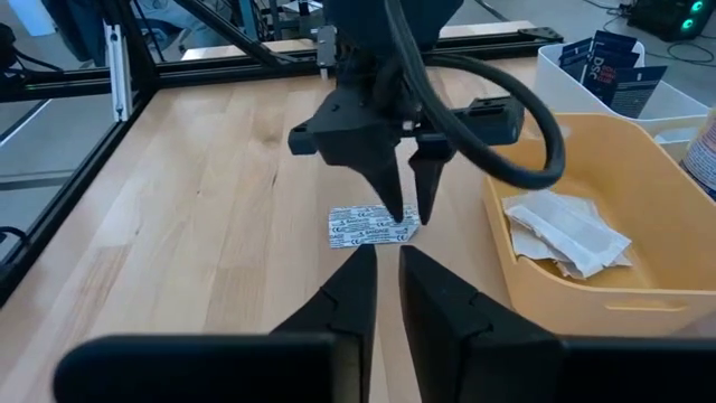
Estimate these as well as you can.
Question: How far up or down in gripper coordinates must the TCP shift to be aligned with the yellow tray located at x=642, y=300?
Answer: down 7.5 cm

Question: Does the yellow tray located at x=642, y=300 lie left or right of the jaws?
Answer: right

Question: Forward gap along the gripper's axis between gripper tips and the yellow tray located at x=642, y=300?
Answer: ~8.3 cm

